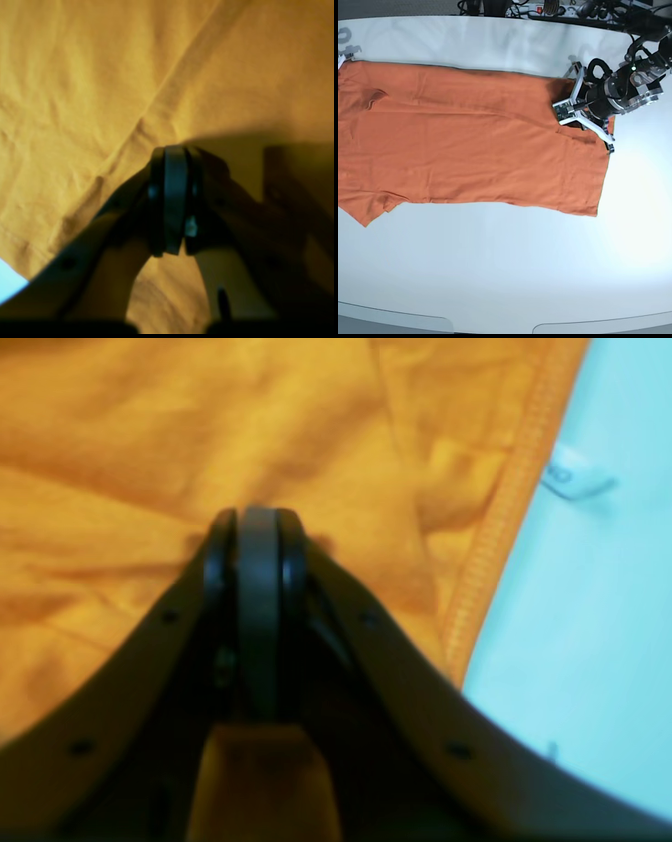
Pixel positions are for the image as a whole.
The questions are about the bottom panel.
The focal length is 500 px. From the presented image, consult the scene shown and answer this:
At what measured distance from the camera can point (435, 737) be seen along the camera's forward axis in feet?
0.209

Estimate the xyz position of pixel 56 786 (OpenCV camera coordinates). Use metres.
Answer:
(-0.029, 0.020, 0.049)

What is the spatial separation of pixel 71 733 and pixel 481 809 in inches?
1.80

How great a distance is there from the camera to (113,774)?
53mm

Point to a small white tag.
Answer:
[575,477]

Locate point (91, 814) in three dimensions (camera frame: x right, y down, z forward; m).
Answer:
(-0.025, 0.023, 0.050)

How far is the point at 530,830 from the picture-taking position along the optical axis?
0.051m

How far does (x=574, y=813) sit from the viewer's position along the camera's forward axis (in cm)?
5.5

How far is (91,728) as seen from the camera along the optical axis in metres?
0.058

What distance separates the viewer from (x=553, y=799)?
5.6 cm

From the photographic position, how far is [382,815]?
72mm

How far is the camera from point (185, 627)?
0.079 m
